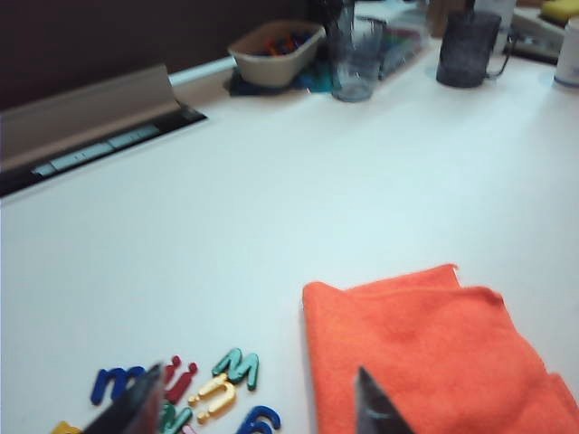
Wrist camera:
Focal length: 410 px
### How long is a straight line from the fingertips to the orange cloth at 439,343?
0.22 metres

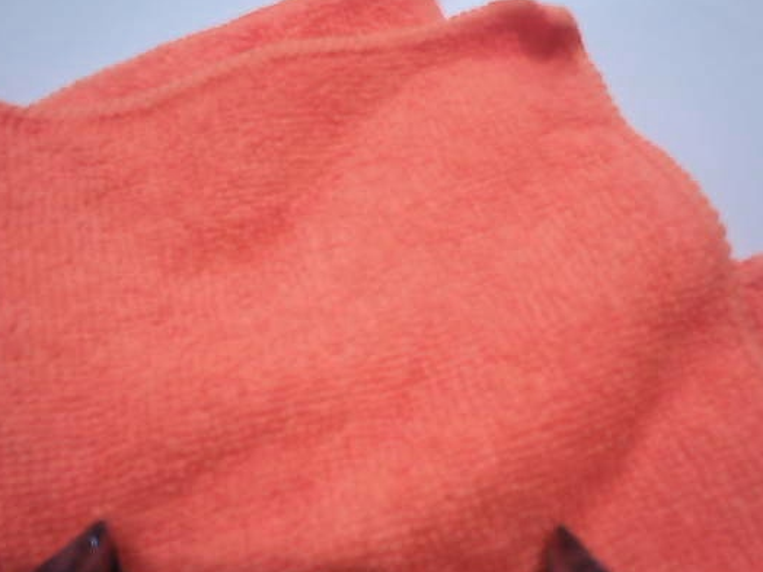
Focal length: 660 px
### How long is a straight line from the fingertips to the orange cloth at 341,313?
0.04 metres

